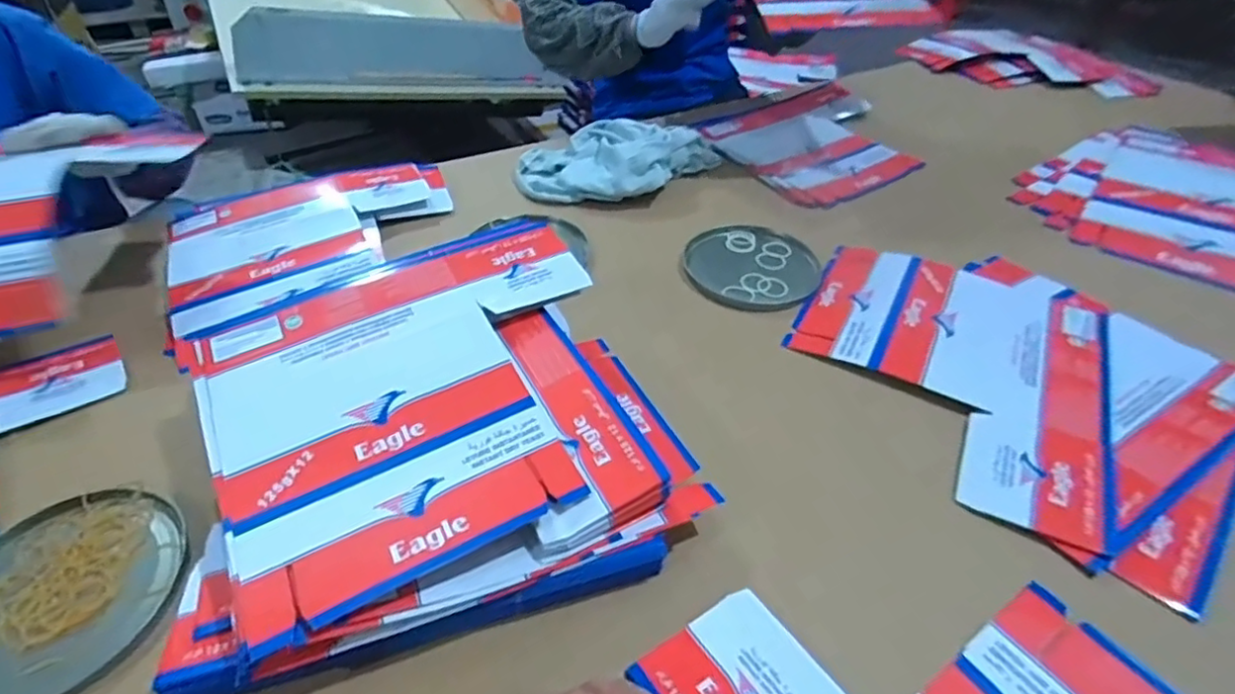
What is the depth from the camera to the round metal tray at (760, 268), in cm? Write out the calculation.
Opposite edges: (681, 260), (822, 276)
Physical size across the line of sight ~ 18.6 cm
Size in the image = sqrt((822 - 681)**2 + (276 - 260)**2) = 142 px
Focal length ~ 630 px
Distance from the camera = focal length * physical size / size in the image = 630 * 18.6 / 142 = 82.5 cm
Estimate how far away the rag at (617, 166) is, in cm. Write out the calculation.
Opposite edges: (513, 178), (719, 154)
Physical size across the line of sight ~ 32.4 cm
Size in the image = sqrt((719 - 513)**2 + (178 - 154)**2) = 207 px
Distance from the camera = focal length * physical size / size in the image = 630 * 32.4 / 207 = 98.6 cm
